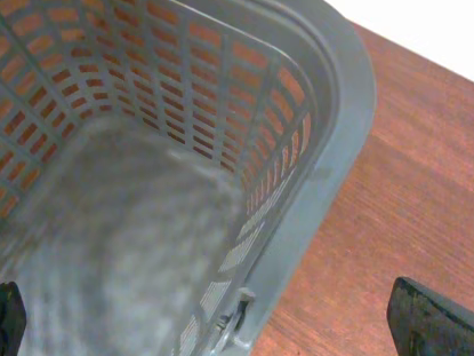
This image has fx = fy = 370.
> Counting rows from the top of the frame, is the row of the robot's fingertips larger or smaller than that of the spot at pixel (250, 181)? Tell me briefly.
The row number is larger for the robot's fingertips.
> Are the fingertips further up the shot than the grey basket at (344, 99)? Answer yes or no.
No.
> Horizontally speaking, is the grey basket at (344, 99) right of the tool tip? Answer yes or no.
yes
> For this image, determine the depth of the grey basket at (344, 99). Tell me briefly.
Somewhere near 18.2 cm.
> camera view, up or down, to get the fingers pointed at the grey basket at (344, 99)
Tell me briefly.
Up from the camera's view.
